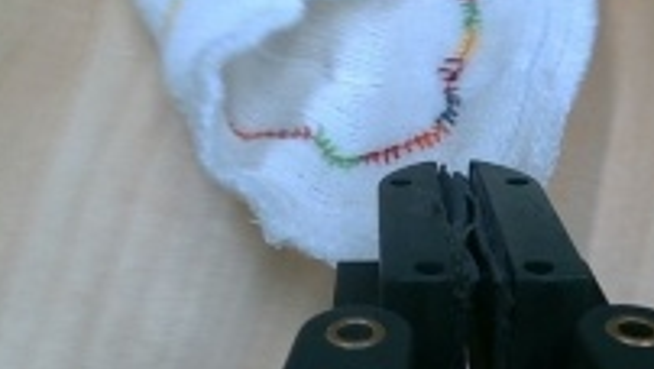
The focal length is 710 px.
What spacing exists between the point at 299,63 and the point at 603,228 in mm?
72

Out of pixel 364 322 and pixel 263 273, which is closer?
pixel 364 322

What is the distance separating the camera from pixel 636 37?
165mm

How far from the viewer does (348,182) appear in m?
0.130

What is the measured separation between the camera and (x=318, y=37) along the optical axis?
15.2 cm

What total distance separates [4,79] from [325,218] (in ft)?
0.313

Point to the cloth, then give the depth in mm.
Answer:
[367,33], 150 mm

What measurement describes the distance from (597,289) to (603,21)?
108 millimetres

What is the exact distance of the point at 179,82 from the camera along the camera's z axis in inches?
6.26

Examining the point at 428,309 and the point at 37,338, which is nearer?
the point at 428,309

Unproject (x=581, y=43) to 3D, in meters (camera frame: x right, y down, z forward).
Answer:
(0.053, -0.029, 0.143)

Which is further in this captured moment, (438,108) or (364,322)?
(438,108)

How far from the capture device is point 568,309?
0.079m

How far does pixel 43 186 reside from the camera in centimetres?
16.0

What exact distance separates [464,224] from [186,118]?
8.3cm

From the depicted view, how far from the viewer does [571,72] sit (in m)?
0.139

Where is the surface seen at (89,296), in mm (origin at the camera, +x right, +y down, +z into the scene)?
(-47, 23, 145)

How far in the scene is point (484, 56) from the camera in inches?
5.37
